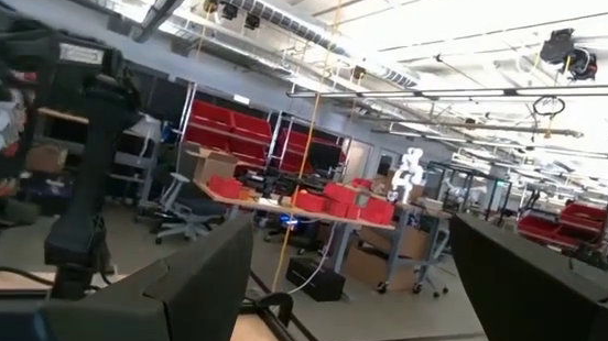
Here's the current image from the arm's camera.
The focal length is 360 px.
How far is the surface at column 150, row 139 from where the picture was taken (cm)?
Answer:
407.4 centimetres
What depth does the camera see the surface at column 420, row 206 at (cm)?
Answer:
378.9 centimetres
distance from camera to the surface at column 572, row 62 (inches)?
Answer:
133.7 inches
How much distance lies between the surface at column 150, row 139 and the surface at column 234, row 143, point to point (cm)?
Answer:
98.9 centimetres
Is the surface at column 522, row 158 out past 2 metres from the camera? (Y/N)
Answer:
Y
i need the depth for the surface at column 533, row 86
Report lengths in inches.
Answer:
150.2 inches
